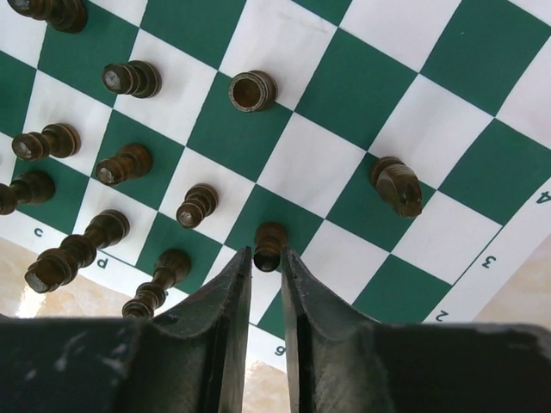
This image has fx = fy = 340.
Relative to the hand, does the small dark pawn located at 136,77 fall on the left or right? left
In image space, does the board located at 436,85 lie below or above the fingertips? Above.
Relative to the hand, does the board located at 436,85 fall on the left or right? right
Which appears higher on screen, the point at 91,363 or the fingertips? The fingertips.
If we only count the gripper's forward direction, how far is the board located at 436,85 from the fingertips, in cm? 4.7
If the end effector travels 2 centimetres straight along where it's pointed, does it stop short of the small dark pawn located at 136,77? Yes.
